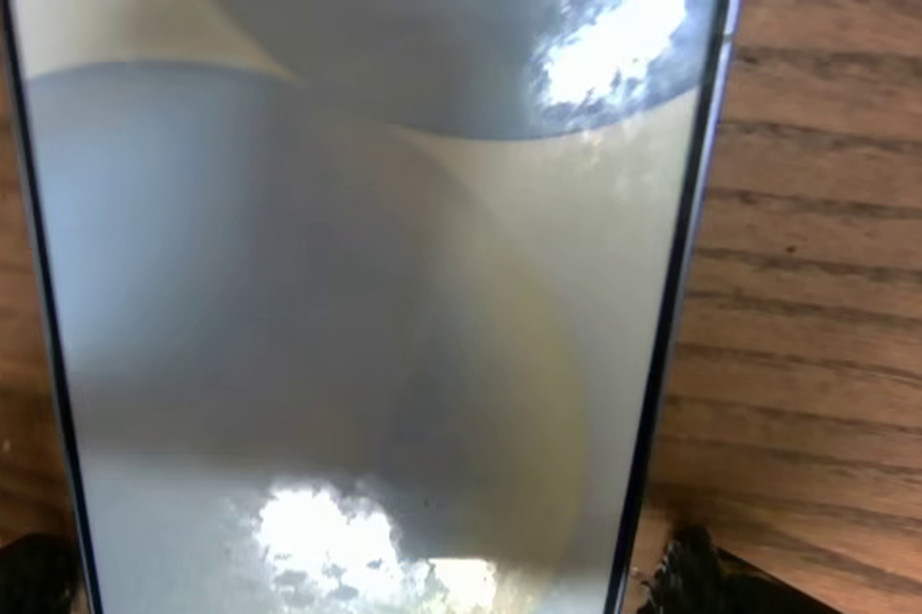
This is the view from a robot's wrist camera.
depth of the phone near (x=363, y=190)
Give it in m.
About 0.074 metres
How far must the end effector travel sideways and vertically to aim directly at the phone near (x=363, y=190)? Give it in m.
Left by 0.000 metres / up by 0.057 metres
